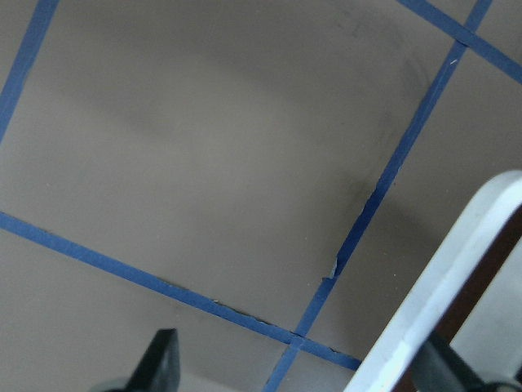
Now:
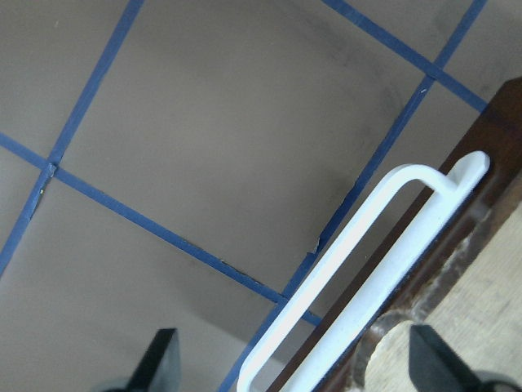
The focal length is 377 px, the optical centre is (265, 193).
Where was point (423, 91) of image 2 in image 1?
[453, 61]
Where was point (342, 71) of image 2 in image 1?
[351, 43]
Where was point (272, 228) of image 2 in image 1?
[276, 253]
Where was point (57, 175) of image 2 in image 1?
out of view
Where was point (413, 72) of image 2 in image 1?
[439, 38]
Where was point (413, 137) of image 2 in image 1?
[444, 121]
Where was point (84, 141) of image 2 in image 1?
[11, 164]
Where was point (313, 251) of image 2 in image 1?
[330, 276]
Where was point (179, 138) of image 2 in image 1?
[143, 148]
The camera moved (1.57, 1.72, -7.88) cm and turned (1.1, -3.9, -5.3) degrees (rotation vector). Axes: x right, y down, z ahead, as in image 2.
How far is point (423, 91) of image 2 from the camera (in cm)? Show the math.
In image 1: (453, 61)
Lens distortion: small
Without the rotation = (453, 61) rotated by (-1.1, 3.9, 5.3) degrees = (497, 84)
Shift in x = 497 - 423 = 74 px
Pixels from centre = 497 - 265 = 232 px
Depth = (focal length · move right - pixels from centre · move ahead) / shift = (377 · 1.57 - 232 · (-7.88)) / 74 = (591.89 - (-1828.16)) / 74 = 2420.05 / 74 = 32.7 cm
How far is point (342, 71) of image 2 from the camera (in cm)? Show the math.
In image 1: (351, 43)
Lens distortion: small
Without the rotation = (351, 43) rotated by (-1.1, 3.9, 5.3) degrees = (391, 58)
Shift in x = 391 - 342 = 49 px
Pixels from centre = 391 - 265 = 126 px
Depth = (focal length · move right - pixels from centre · move ahead) / shift = (377 · 1.57 - 126 · (-7.88)) / 49 = (591.89 - (-992.88)) / 49 = 1584.77 / 49 = 32.3 cm
